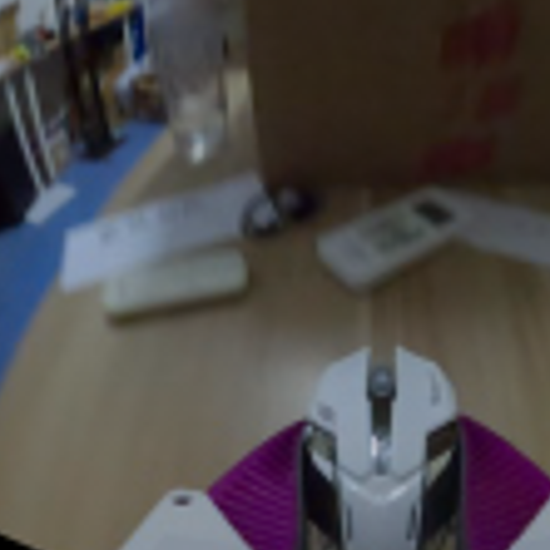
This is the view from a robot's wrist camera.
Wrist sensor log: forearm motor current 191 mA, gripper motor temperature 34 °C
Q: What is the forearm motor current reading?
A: The forearm motor current is 191 mA.
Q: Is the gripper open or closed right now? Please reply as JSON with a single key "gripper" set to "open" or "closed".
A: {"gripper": "open"}
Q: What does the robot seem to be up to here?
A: It seems to be getting ready to pick up or move something on the table, though exactly what isn't clear.
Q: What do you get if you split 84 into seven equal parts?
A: 12 in each part
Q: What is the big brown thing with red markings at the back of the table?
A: A cardboard box
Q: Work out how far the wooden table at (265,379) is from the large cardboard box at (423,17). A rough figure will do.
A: 302 millimeters
